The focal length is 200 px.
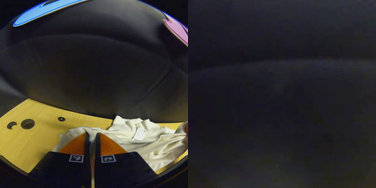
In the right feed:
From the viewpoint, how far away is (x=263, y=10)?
0.492 feet

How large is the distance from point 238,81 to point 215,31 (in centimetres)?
5.9

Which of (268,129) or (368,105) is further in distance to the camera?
(268,129)

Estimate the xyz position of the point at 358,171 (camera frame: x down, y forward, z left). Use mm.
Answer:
(94, 184, -82)

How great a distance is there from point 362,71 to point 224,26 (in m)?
0.13

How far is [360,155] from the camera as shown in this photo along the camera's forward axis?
17.7 cm

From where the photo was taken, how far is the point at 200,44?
0.17m

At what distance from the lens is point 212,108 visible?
7.62 inches

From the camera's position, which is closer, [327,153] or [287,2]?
[287,2]

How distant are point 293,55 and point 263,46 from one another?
2.7 cm

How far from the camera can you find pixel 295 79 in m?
0.16

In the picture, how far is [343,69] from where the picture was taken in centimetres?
15.3

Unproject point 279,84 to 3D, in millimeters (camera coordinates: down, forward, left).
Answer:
(-10, 169, 3)

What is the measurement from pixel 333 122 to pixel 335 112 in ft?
0.04

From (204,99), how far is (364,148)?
0.17 metres

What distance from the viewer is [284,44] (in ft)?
0.51

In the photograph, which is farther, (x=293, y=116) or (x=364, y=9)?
(x=293, y=116)

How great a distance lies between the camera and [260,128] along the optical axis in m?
0.19

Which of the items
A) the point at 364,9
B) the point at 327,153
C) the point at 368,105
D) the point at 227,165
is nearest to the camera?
the point at 364,9

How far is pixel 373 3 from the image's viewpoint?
130 millimetres

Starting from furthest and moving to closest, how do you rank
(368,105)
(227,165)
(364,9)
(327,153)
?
(227,165), (327,153), (368,105), (364,9)

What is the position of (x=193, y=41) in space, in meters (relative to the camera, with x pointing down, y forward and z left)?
(-0.061, 0.170, 0.087)

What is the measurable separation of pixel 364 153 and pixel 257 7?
0.609 ft
